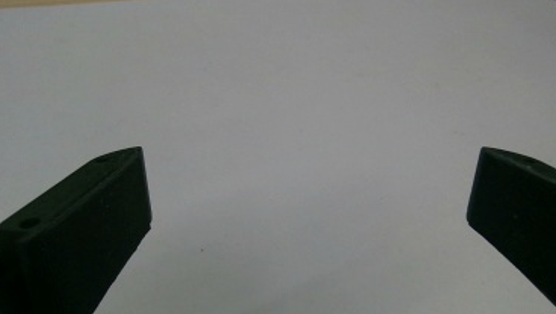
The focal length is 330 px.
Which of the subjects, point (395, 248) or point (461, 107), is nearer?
point (395, 248)

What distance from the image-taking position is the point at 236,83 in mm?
273

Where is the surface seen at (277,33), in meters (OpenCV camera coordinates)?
(-0.001, -0.124, 0.329)

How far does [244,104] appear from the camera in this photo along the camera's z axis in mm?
260

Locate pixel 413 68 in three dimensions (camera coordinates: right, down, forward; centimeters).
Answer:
(13.7, -8.9, 32.7)

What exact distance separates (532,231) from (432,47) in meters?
0.337

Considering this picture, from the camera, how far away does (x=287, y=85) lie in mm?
282

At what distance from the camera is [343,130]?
0.257m

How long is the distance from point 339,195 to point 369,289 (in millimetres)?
62

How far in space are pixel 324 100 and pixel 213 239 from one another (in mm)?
150

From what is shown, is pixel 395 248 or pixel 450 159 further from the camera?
pixel 450 159

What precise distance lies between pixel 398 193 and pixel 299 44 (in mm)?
180

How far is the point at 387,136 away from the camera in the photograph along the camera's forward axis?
0.853 ft

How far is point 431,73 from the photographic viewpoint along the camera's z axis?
1.071ft

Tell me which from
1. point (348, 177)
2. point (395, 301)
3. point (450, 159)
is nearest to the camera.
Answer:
point (395, 301)

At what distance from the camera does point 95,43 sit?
0.281m

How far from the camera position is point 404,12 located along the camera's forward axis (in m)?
0.402

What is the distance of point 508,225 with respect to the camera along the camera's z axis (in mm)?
80

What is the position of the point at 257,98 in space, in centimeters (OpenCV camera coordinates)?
(-1.6, -4.7, 26.6)

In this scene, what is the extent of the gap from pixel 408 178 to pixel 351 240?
0.071 m

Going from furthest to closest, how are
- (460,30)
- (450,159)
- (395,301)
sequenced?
1. (460,30)
2. (450,159)
3. (395,301)

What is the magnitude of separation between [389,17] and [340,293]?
33.6cm

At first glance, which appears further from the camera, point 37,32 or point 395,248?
point 37,32
